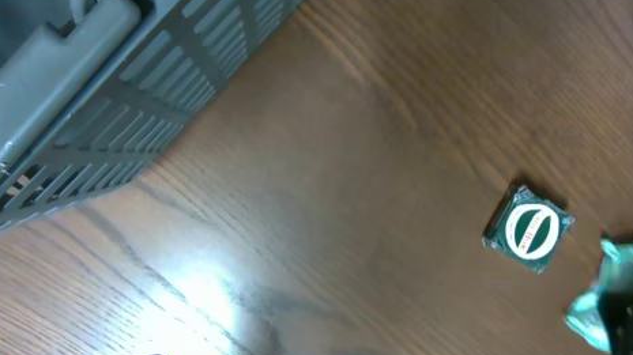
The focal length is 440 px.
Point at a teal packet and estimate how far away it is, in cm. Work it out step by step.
Pixel: (527, 226)
Endpoints: (497, 211), (556, 245)
Apparent size = √((556 − 497)² + (245 − 211)²) = 68 px
True size ≈ 6.5 cm
Depth = focal length × true size / apparent size = 440 × 6.5 / 68 = 42.1 cm
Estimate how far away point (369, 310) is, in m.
0.421
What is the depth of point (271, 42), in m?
0.381
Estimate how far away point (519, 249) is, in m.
0.416
